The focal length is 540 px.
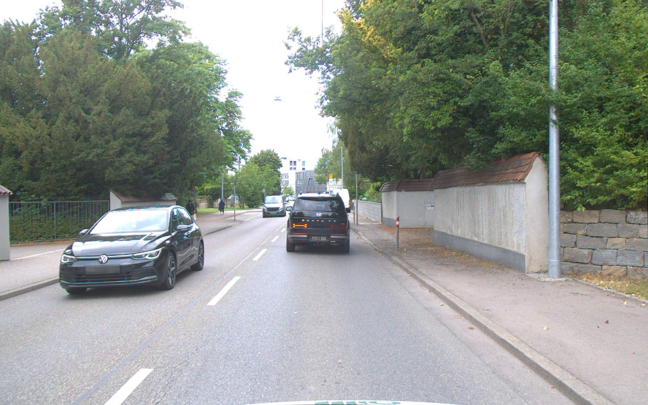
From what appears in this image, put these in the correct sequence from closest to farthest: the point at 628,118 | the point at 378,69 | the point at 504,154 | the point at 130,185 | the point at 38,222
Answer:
1. the point at 628,118
2. the point at 504,154
3. the point at 378,69
4. the point at 38,222
5. the point at 130,185

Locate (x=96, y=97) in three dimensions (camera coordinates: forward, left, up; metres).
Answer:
(23.05, 9.83, 4.12)

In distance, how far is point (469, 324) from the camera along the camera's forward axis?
6.86 m

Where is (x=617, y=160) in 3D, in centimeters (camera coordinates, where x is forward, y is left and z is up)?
(930, -493, 63)

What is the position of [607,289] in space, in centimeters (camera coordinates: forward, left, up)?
(841, -429, -133)

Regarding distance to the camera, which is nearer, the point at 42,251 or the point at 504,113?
the point at 504,113

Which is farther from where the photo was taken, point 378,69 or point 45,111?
point 45,111

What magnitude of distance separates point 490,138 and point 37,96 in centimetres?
2008

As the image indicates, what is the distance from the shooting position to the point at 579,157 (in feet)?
31.8

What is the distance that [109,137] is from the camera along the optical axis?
22.4m

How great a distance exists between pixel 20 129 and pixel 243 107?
135 feet

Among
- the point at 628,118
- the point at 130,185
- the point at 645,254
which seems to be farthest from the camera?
the point at 130,185

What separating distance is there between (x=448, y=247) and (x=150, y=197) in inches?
671

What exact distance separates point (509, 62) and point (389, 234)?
11760mm

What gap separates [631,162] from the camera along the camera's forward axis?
9.19m

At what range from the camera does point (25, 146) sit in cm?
2106

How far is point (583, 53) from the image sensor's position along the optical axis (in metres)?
9.90

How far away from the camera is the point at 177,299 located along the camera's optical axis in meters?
8.40

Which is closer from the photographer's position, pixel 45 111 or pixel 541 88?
pixel 541 88

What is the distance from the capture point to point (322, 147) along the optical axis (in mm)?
79471

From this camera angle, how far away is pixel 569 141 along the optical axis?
419 inches

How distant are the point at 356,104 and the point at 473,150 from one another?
3852 mm

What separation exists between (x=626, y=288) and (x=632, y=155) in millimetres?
2182
